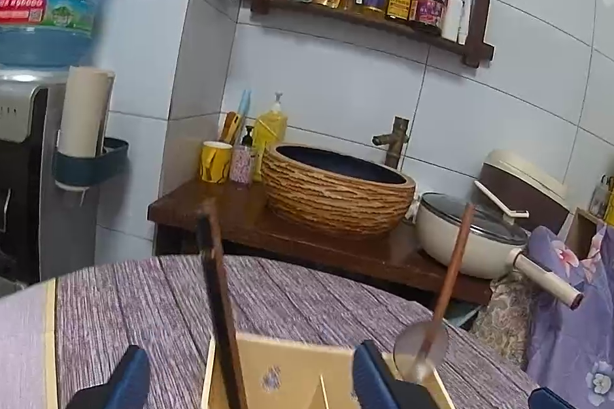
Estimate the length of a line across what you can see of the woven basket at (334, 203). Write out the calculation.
Real span ≈ 33.7 cm
Edges: (262, 174), (405, 211)
Span in pixels = √((405 - 262)² + (211 - 174)²) = 148 px
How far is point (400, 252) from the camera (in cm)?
86.3
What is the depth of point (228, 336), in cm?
21.7
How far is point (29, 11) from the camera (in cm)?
58.1
